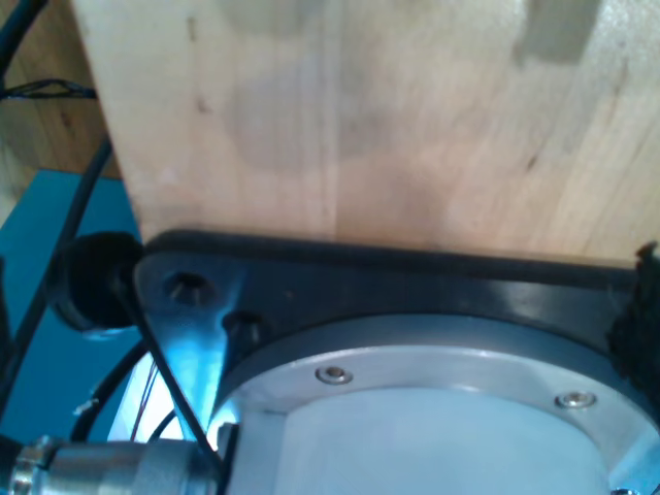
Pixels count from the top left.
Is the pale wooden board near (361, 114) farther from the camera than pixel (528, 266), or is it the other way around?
Pixel (528, 266)
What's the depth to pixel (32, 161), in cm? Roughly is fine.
Approximately 133 cm
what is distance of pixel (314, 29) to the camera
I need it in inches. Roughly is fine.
Approximately 4 in
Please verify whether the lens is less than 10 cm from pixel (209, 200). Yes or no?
No
